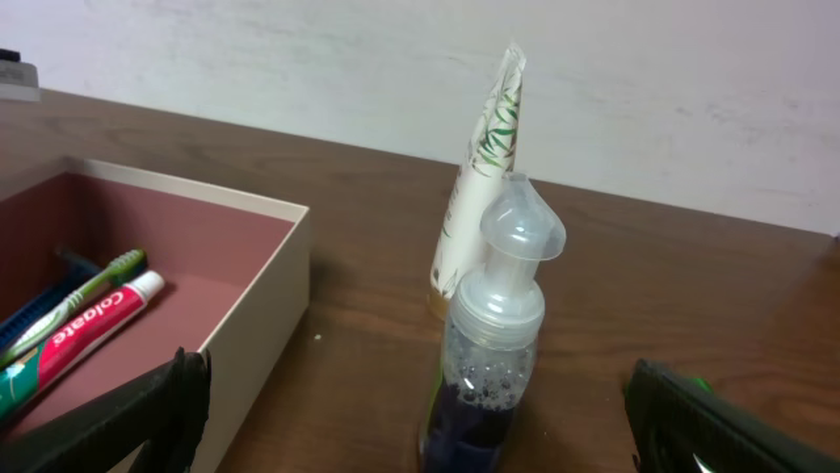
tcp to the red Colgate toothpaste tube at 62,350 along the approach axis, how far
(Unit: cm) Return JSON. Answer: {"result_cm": 12.8}
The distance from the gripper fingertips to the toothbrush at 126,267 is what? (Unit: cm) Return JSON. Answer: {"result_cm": 30.2}
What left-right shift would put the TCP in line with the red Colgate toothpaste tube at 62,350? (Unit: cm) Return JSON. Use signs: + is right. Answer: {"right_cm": -21.3}
